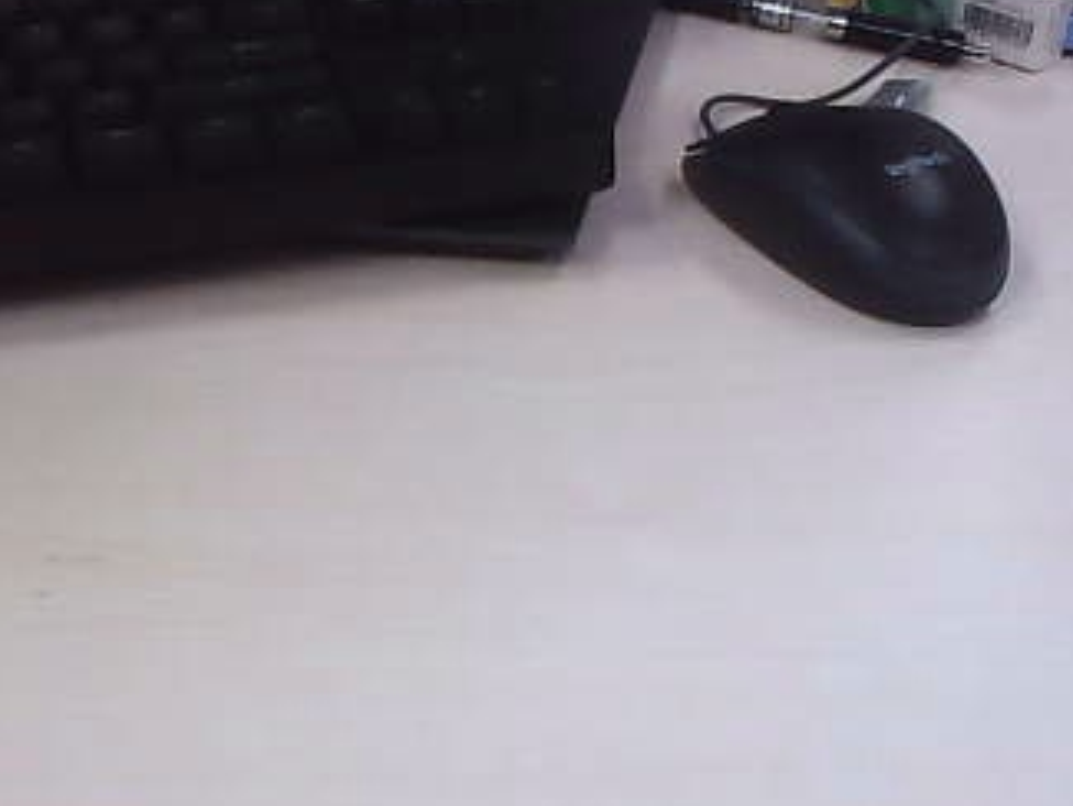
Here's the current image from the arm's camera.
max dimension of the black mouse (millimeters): 88
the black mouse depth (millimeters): 399
